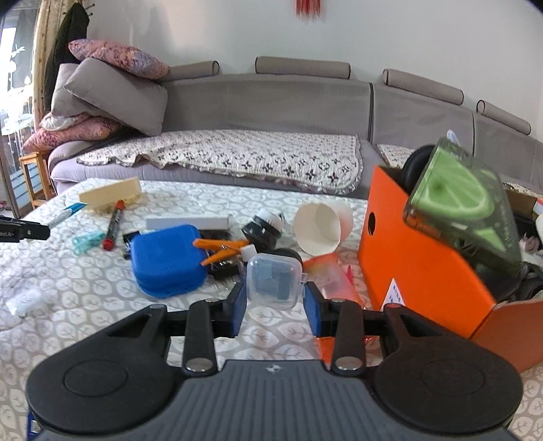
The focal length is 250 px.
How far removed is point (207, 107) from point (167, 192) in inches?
37.45

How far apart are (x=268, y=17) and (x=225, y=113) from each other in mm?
539

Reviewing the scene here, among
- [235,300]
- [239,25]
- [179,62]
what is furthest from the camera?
[179,62]

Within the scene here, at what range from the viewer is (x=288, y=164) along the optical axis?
0.594 m

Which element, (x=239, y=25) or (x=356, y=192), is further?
(x=239, y=25)

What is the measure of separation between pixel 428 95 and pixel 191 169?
1081 mm

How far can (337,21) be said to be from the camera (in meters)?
0.843

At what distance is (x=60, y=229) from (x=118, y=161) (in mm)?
523

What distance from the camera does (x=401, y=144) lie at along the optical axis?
1.005m

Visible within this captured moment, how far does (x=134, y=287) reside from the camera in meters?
0.167

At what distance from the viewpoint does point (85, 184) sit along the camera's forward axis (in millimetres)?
358

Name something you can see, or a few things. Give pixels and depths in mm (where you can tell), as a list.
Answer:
- orange box [417,265]: 104 mm
- blue case [166,258]: 164 mm
- tube [64,212]: 185 mm
- small clear plastic case [274,278]
- green case [462,200]: 91 mm

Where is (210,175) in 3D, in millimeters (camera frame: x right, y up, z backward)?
(-167, 144, -616)

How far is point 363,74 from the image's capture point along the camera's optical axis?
95.8 cm

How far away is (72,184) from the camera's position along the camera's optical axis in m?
0.715

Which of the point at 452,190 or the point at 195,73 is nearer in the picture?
the point at 452,190

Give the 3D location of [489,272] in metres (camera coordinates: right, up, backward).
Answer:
(0.079, -0.015, -0.069)

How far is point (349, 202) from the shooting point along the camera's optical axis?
30.3 centimetres
